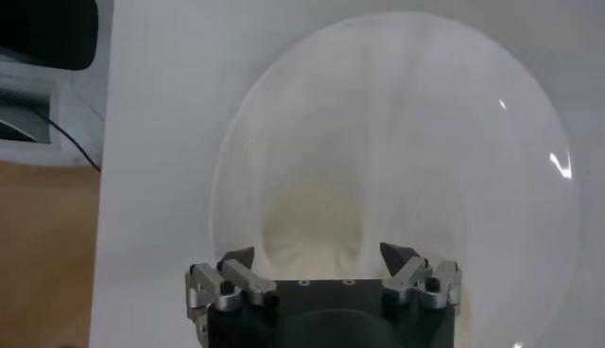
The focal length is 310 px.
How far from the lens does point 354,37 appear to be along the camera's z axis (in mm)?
236

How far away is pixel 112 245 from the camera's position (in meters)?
0.23

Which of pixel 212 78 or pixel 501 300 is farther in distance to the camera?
pixel 501 300

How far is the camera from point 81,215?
32.47 inches

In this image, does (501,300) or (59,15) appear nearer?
(501,300)

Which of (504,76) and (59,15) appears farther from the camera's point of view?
(59,15)

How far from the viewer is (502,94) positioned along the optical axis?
0.864 feet

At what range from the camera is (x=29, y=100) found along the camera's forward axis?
665mm

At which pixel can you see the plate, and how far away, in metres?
(425,123), 0.265 metres

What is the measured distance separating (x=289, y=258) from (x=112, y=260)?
0.14 m

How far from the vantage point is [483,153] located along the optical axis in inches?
10.77

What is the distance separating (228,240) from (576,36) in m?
0.37

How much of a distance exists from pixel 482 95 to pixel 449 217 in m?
0.11

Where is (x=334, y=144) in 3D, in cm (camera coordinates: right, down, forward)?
(2.4, -2.9, 25.5)

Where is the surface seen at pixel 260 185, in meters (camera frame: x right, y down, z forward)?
(-0.034, 0.005, 0.242)

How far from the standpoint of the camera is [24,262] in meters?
0.81

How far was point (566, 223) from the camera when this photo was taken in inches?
10.72

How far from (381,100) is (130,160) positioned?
203mm
